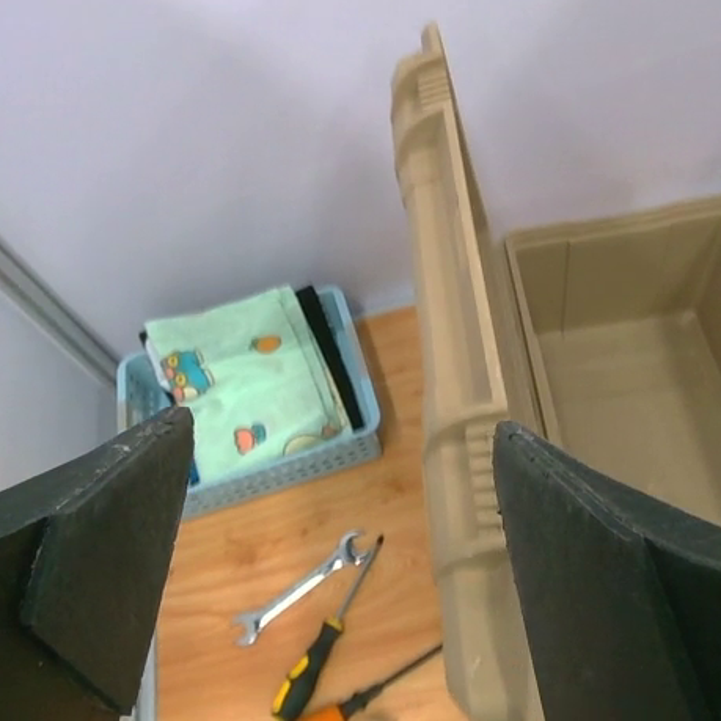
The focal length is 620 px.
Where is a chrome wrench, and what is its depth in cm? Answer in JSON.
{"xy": [255, 619], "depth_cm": 63.7}
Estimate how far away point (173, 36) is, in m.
0.516
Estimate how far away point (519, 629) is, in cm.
22.3
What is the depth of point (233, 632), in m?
0.637
